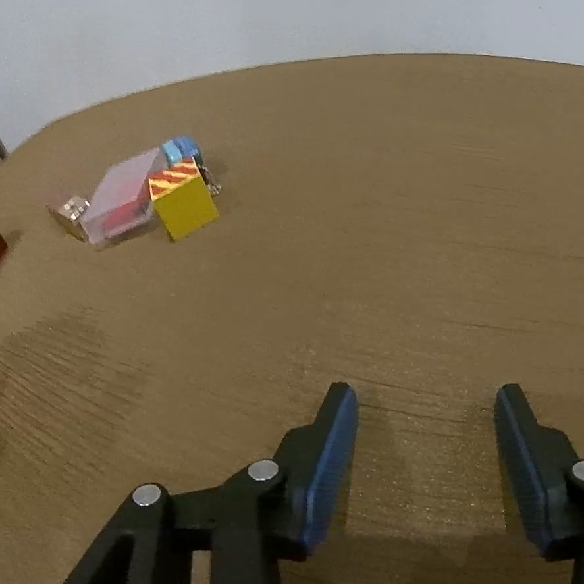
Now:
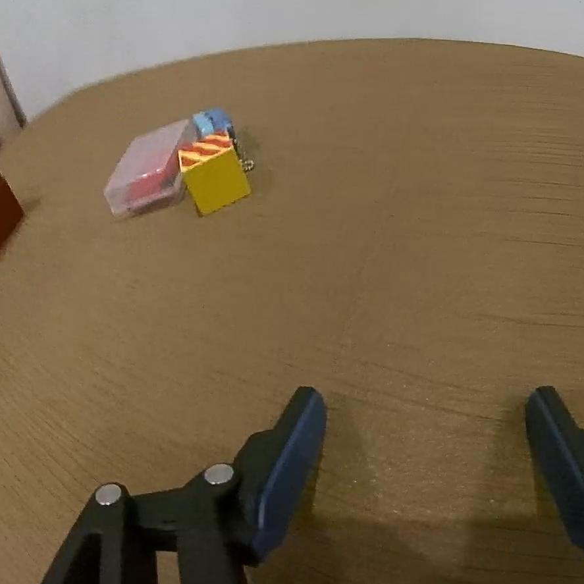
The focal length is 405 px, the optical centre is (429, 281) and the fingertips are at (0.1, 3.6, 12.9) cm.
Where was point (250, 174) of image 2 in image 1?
[217, 199]
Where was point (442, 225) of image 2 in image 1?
[416, 240]
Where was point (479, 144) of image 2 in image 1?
[447, 158]
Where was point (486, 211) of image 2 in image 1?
[457, 222]
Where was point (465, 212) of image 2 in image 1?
[436, 225]
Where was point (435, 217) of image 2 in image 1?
[408, 233]
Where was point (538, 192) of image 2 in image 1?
[507, 200]
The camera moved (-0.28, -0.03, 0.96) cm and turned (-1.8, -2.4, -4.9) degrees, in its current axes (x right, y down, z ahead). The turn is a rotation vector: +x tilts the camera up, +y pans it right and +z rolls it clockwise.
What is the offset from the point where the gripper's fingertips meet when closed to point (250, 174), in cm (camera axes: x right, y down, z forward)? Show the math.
Same point in image 1: (217, 199)
Lens distortion: too large to triangulate
Depth: about 22.4 cm
Right of the camera: about -11.0 cm
Down from the camera: about -6.5 cm
Offset = (right, down, depth) - fingertips = (-11.0, -6.5, 22.4) - (0.1, 3.6, 12.9) = (-11.1, -10.1, 9.5) cm
Would closing now pinch that exact spot? no
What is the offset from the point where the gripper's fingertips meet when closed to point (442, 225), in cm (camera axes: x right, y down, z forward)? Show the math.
Same point in image 1: (416, 240)
Lens distortion: small
With the camera's turn undone = (416, 240) rotated by (1.8, 2.4, 4.9) degrees = (437, 227)
Shift in x = 437 - 442 = -5 px, too small to triangulate
Depth: about 18.8 cm
Right of the camera = (x - centre x) * depth / focal length = (442 - 429) * 18.8 / 405 = 0.6 cm
Down from the camera = (y - centre y) * depth / focal length = (225 - 281) * 18.8 / 405 = -2.6 cm
Offset = (right, down, depth) - fingertips = (0.6, -2.6, 18.8) - (0.1, 3.6, 12.9) = (0.5, -6.2, 5.9) cm
Would closing now pinch that exact spot? no
